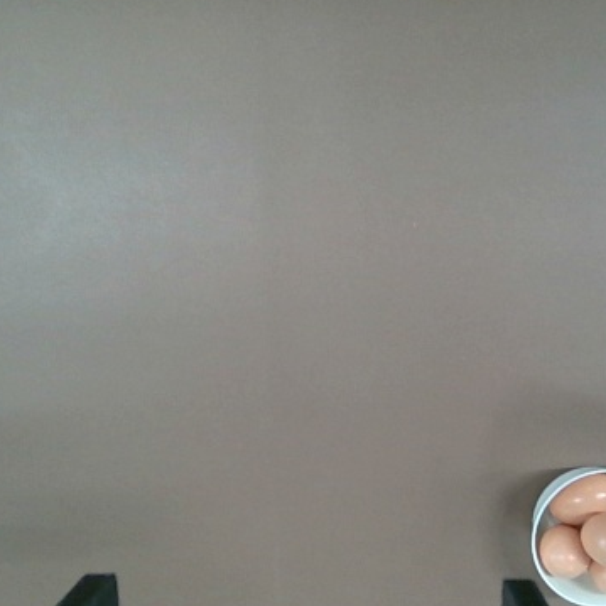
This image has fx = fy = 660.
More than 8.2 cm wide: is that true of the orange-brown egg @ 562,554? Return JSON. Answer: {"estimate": false}
